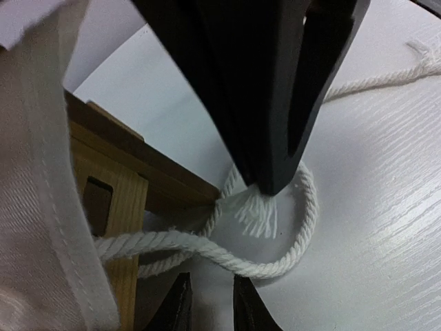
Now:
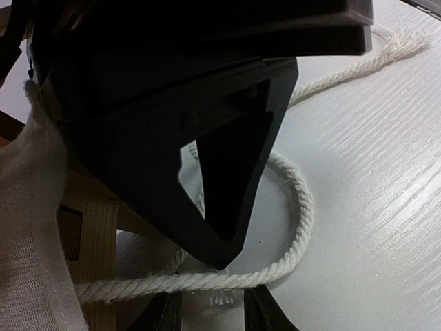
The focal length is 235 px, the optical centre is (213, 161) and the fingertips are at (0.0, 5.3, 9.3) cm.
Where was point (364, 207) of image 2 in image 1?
[384, 212]
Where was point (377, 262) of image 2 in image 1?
[389, 265]
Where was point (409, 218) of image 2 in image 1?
[424, 227]
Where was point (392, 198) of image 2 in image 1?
[411, 207]
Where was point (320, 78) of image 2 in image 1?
[357, 80]
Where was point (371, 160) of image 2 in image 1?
[395, 167]
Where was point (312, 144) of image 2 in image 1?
[341, 144]
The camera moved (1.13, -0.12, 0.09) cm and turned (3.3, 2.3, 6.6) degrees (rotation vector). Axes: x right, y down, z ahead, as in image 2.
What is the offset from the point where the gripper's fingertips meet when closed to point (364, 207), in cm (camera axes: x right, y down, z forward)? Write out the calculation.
Same point in image 1: (384, 212)
Lens distortion: too large to triangulate
Estimated depth ≈ 9.1 cm
Right of the camera ≈ 6.9 cm
Down from the camera ≈ 2.1 cm
From the fingertips = (right, down, depth) - fingertips = (6.9, 2.1, 9.1) - (0.0, 5.3, 9.3) = (6.9, -3.2, -0.2) cm
Is that point where the fingertips would close? no
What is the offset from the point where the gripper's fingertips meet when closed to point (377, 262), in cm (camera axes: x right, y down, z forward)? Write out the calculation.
Same point in image 1: (389, 265)
Lens distortion: too large to triangulate
Estimated depth ≈ 7.8 cm
Right of the camera ≈ 7.1 cm
Down from the camera ≈ 4.3 cm
From the fingertips = (right, down, depth) - fingertips = (7.1, 4.3, 7.8) - (0.0, 5.3, 9.3) = (7.1, -1.0, -1.5) cm
Is that point where the fingertips would close? no
